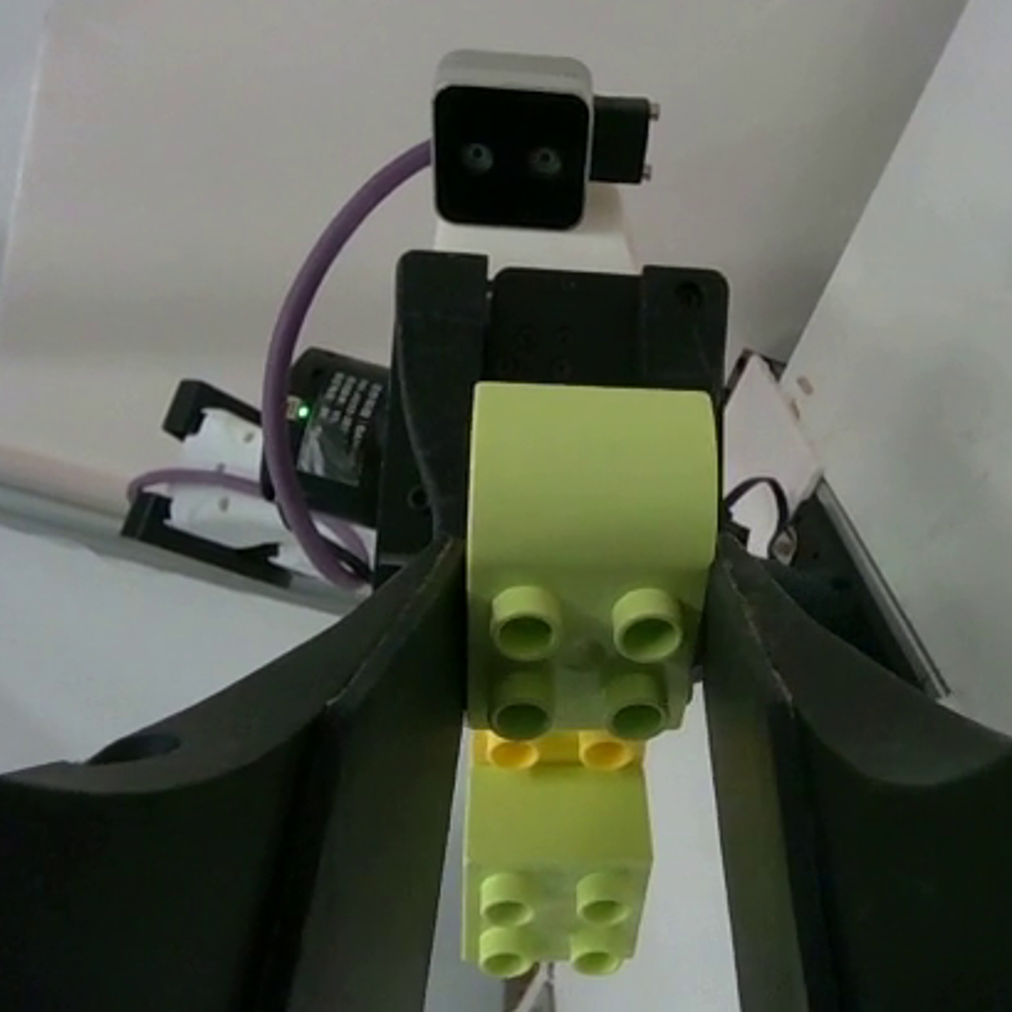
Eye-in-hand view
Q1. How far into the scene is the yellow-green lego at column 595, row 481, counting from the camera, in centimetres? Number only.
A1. 12

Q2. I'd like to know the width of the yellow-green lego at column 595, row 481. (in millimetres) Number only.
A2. 31

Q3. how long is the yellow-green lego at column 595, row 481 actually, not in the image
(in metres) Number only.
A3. 0.05

